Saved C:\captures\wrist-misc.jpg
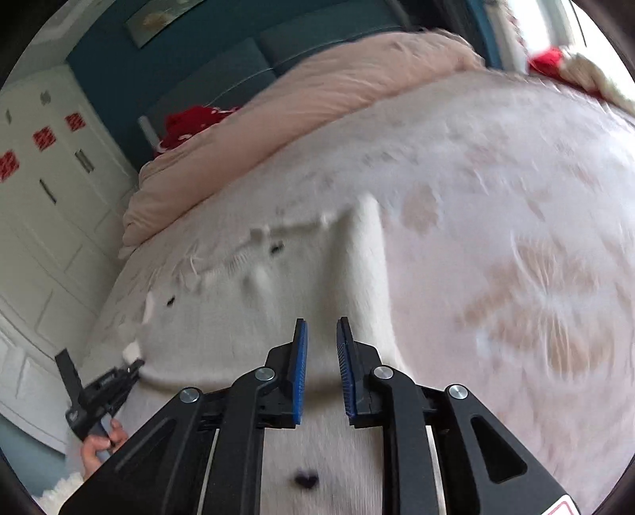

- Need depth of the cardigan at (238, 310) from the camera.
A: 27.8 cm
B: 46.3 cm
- A: 27.8 cm
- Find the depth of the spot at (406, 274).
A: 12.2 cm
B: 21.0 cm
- B: 21.0 cm
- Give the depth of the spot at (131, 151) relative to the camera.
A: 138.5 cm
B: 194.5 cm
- A: 138.5 cm
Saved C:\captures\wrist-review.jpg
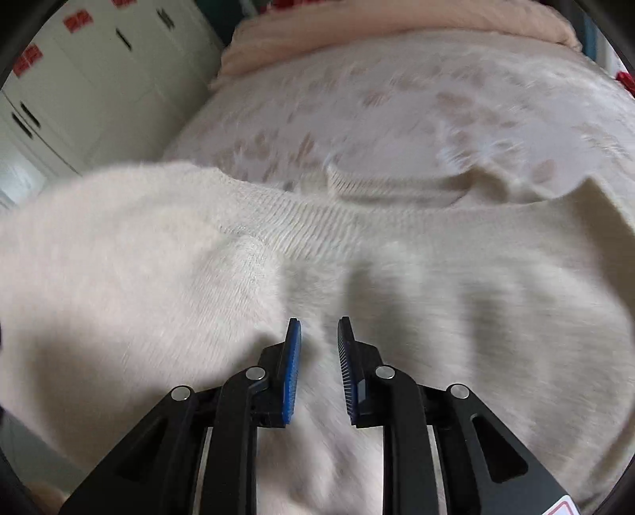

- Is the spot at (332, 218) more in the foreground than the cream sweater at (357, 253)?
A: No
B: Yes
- A: No
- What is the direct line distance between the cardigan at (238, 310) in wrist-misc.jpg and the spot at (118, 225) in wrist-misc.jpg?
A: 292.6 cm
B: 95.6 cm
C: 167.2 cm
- C: 167.2 cm
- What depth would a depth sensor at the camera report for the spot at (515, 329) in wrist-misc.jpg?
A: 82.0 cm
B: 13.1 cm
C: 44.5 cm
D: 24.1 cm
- B: 13.1 cm
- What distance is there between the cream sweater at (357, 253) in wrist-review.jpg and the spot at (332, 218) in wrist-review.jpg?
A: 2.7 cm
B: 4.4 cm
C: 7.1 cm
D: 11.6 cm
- B: 4.4 cm
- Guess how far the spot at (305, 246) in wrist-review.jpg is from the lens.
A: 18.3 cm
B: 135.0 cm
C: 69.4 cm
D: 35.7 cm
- A: 18.3 cm
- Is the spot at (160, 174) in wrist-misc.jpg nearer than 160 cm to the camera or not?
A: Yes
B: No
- A: Yes
